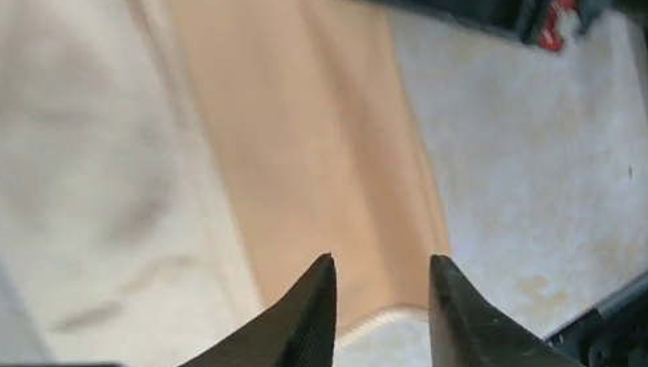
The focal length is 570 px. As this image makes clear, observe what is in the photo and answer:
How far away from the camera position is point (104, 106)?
0.211 metres

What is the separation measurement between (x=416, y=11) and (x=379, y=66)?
0.037 meters

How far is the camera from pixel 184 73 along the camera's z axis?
221mm

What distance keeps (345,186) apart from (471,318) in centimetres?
17.1

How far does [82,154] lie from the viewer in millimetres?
211

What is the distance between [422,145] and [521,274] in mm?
117

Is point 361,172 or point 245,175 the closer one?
point 245,175

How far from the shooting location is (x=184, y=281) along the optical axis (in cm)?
23.8

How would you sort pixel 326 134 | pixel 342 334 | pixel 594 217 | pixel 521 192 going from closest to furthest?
1. pixel 342 334
2. pixel 326 134
3. pixel 521 192
4. pixel 594 217

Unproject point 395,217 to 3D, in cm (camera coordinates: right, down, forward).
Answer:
(3.5, 1.7, 27.9)

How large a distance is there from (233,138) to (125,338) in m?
0.089

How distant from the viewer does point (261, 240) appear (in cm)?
25.0

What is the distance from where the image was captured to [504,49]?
291 millimetres

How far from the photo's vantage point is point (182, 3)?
21.5 cm

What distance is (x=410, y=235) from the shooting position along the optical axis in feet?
0.934

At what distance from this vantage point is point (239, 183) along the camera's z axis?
240mm

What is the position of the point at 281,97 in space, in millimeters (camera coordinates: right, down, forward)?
(-17, -36, 241)

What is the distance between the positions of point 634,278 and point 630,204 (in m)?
0.061

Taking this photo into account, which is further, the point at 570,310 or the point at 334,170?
the point at 570,310

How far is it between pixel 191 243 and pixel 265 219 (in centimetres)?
3.2

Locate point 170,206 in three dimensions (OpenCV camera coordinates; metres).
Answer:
(-0.059, 0.009, 0.229)

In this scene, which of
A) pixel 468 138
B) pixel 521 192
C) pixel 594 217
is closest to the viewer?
pixel 468 138
